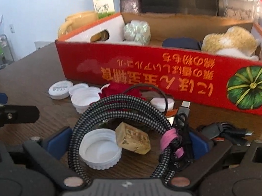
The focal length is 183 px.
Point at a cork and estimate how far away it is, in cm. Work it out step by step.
Position in the image: (133, 138)
Edges: (127, 150), (137, 128)
Apparent size = √((137 - 127)² + (150 - 128)²) = 24 px
Actual size ≈ 2.1 cm
Distance = focal length × actual size / apparent size = 183 × 2.1 / 24 = 16.0 cm
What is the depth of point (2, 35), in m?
1.439
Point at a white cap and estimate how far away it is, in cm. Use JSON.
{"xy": [100, 149], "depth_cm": 16.5}
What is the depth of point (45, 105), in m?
0.251
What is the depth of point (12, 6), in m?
1.197
